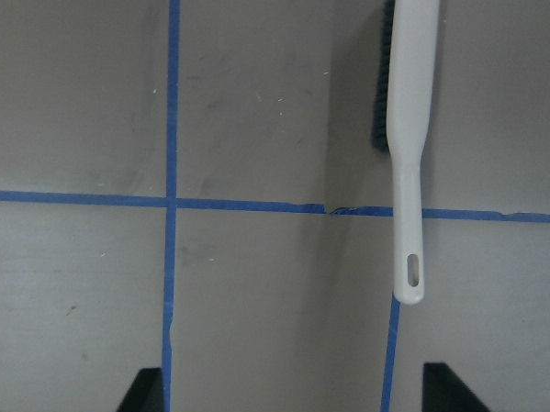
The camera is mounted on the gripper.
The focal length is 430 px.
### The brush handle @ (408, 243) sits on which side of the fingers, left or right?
For the brush handle @ (408, 243), it's right.

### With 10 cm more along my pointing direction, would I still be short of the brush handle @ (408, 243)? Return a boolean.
true

